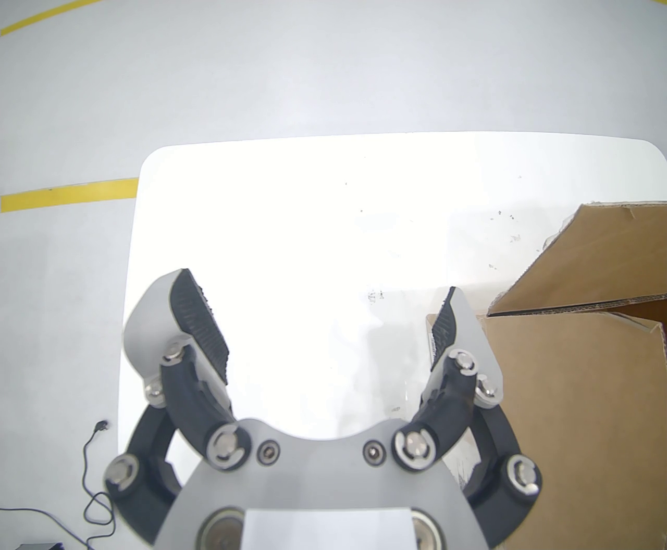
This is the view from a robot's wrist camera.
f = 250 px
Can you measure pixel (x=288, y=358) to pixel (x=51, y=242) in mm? 548
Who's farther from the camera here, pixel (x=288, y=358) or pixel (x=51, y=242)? pixel (x=51, y=242)
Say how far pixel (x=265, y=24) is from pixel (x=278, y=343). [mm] 766
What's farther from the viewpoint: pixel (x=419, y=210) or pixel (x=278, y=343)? pixel (x=419, y=210)
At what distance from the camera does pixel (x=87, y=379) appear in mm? 391
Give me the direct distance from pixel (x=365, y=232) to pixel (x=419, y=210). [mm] 103
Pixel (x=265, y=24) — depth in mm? 582
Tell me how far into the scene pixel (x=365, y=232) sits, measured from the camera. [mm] 407
